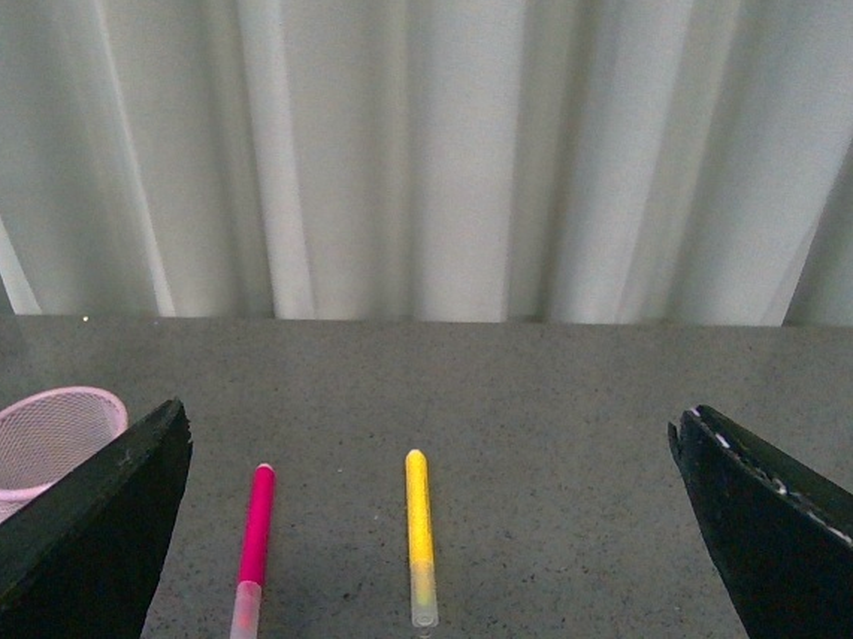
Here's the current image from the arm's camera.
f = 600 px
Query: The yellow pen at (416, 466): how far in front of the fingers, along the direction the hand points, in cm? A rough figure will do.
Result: 25 cm
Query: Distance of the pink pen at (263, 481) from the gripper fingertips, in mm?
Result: 379 mm
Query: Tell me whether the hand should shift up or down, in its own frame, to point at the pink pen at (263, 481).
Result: down
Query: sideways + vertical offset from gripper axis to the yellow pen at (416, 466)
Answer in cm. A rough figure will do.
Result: 2 cm to the right, then 27 cm down
